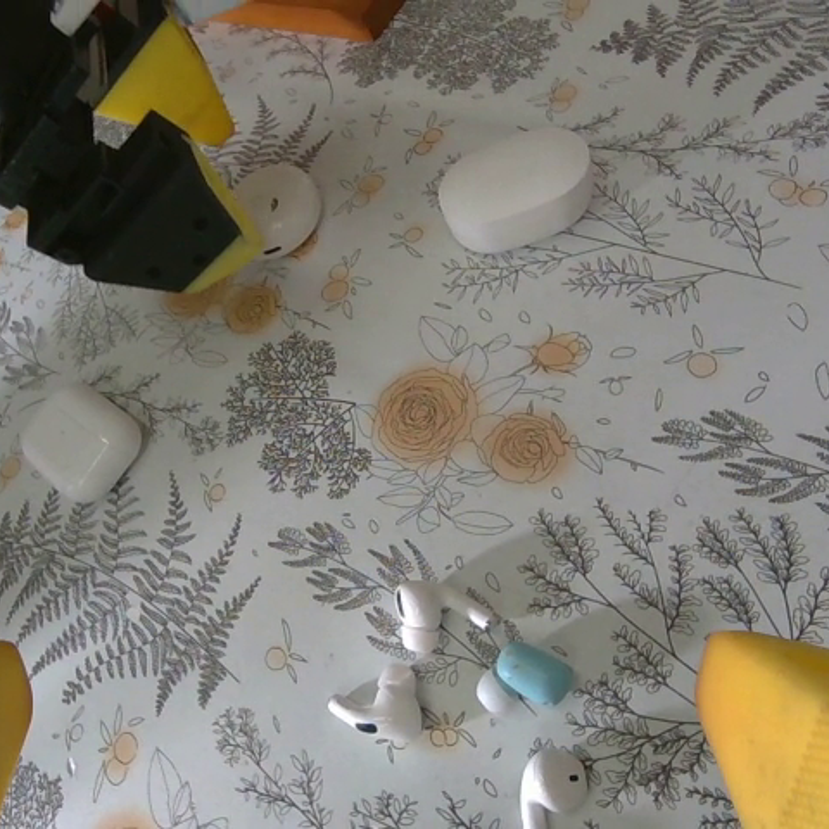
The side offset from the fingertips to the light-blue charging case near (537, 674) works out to 5.2 cm to the right.
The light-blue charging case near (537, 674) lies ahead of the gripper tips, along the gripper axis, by 7.4 cm.
